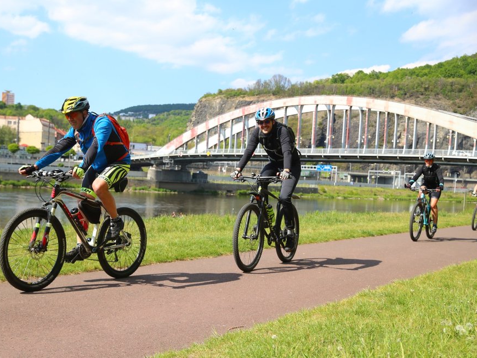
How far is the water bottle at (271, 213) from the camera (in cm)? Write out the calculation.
Edges: (268, 203), (272, 226)
Actual size ~ 24.4 cm
Size in the image = sqrt((272 - 268)**2 + (226 - 203)**2) = 23 px
Focal length ~ 520 px
Depth = focal length * actual size / size in the image = 520 * 24.4 / 23 = 551.7 cm
